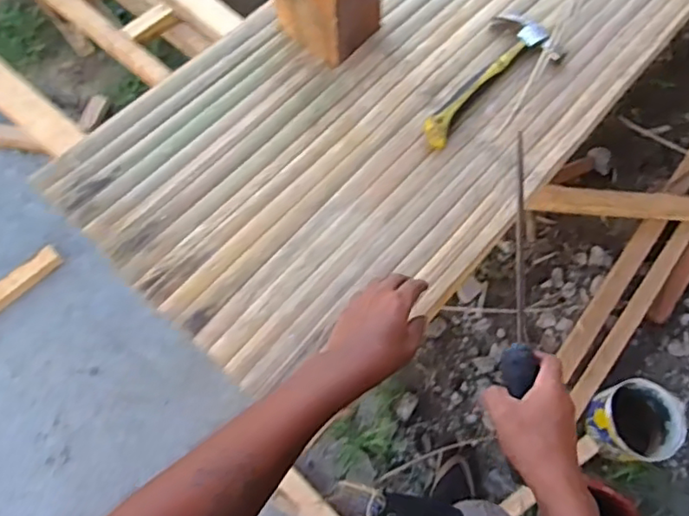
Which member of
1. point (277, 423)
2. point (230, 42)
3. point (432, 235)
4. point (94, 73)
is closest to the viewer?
point (277, 423)

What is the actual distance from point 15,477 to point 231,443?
1204 mm

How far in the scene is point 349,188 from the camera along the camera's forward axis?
2.493ft

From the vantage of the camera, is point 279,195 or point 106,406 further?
point 106,406

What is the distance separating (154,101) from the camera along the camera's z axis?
0.813 meters

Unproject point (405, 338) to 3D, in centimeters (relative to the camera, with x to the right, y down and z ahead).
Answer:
(5.9, 7.7, 55.9)

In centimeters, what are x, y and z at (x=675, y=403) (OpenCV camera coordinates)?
(74.0, 32.5, 125.0)

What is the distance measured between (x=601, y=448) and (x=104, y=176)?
1198mm

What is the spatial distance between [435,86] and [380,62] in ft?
0.282

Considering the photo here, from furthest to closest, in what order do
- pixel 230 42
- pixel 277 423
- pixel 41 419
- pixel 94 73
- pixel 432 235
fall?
pixel 94 73 → pixel 41 419 → pixel 230 42 → pixel 432 235 → pixel 277 423

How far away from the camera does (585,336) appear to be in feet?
4.792

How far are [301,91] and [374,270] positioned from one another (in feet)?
0.940

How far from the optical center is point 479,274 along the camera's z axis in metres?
1.562

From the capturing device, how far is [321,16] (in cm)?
74.7

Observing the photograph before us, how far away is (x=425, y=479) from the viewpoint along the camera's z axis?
137.8 centimetres

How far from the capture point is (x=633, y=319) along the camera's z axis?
148.6cm

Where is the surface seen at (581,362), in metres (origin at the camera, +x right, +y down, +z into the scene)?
(0.612, 0.268, 1.457)

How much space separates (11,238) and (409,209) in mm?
1309

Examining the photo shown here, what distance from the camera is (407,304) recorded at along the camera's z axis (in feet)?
1.843

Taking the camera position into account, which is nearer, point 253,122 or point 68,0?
point 253,122

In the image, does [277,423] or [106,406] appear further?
[106,406]

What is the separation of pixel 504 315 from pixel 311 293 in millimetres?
974

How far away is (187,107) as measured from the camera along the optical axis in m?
0.809
